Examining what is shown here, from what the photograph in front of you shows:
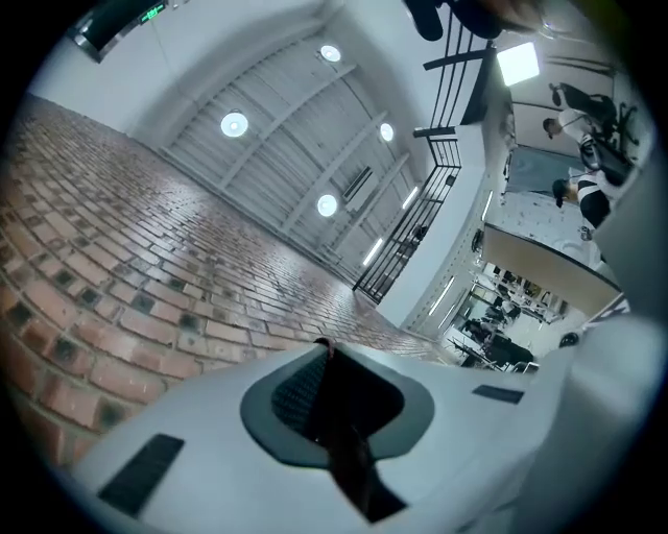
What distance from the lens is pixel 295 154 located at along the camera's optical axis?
3713mm

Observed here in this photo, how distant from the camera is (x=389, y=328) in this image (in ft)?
6.932

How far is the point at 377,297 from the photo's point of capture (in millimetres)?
3572

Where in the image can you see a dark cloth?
(350, 460)

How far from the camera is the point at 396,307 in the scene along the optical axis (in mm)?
2909

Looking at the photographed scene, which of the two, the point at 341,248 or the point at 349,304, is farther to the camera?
the point at 341,248

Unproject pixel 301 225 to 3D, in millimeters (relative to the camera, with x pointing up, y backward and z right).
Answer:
(1076, -4577, -948)

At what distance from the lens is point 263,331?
0.449 meters

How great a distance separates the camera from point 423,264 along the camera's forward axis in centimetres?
291.5

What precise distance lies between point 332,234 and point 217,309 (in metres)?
5.016

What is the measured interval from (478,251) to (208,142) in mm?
6511

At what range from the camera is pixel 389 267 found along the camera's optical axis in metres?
3.771

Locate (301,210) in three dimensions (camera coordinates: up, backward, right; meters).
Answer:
(1.492, -4.369, -0.916)

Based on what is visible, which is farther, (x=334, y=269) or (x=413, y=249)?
(x=334, y=269)

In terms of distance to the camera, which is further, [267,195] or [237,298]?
[267,195]

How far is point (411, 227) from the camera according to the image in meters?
3.736

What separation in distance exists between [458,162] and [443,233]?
2.701m

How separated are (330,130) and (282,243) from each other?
368.8cm
